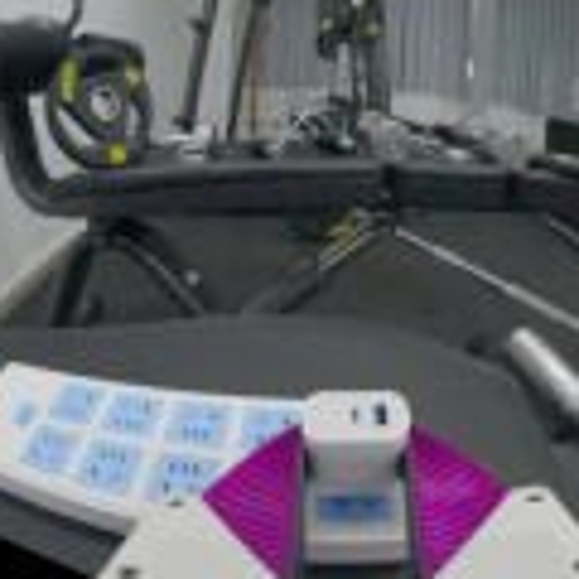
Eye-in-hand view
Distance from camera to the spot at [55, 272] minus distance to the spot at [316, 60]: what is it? -2.44 metres
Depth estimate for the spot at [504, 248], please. 1.99 metres
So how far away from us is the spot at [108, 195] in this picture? 0.69 metres
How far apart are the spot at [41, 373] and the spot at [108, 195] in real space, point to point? 0.50 metres
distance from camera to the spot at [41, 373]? 0.27 metres
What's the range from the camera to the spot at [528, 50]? 3.73 metres
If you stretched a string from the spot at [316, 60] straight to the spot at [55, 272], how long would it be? 3.66 metres
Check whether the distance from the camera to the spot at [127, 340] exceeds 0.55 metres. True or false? False
